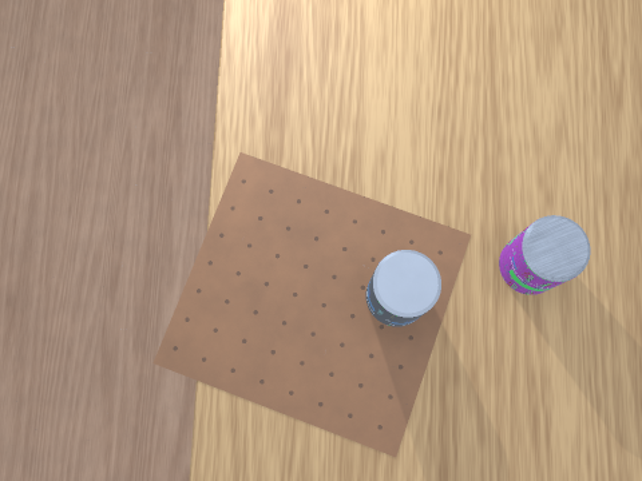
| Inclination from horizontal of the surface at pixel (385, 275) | 1 degree |
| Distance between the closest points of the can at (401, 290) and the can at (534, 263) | 94 millimetres |
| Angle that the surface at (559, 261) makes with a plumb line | 90 degrees |
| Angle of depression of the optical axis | 78 degrees |
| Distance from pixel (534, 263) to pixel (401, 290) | 147 millimetres |
